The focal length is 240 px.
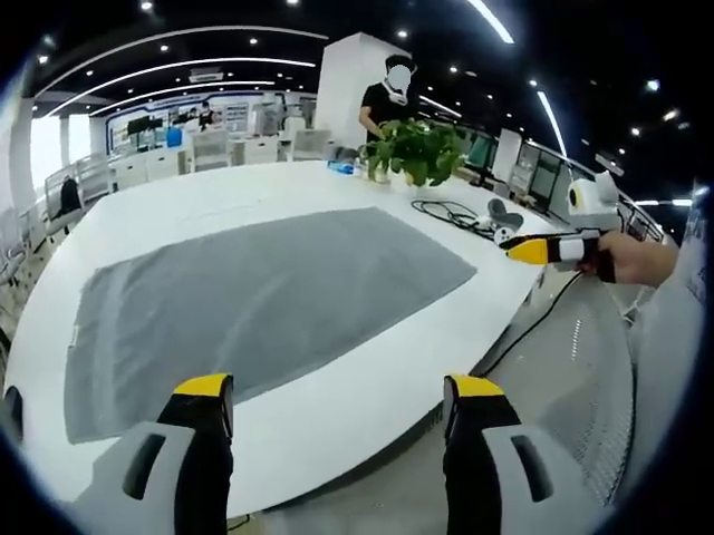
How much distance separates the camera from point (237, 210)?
0.52 meters

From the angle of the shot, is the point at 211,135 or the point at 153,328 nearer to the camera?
the point at 153,328

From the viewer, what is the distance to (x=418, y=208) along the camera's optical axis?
2.331 feet

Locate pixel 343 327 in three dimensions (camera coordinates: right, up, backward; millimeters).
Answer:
(-8, -67, -278)

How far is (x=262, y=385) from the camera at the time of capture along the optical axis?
198 millimetres

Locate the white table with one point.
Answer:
[145, 213]

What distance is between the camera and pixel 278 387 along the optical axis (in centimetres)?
20.0

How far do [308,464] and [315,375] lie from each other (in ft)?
0.30

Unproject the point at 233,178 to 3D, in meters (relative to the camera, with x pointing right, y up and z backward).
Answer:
(-0.438, 0.349, -0.767)

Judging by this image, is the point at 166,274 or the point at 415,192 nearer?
the point at 166,274

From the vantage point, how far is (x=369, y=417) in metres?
0.19

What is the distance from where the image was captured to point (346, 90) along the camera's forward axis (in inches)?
107.22

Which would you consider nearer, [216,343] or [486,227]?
[216,343]

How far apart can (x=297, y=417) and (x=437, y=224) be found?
23.73 inches

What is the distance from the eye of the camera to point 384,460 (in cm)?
15.3

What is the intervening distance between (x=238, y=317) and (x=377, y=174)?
819mm

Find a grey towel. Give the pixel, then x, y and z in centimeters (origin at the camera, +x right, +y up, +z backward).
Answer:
(268,302), at (-10.5, -4.0, -29.2)

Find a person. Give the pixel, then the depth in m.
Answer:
(392, 100), 1.439 m

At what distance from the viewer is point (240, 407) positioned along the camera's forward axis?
17.3 centimetres

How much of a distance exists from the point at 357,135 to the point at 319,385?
334.5 centimetres
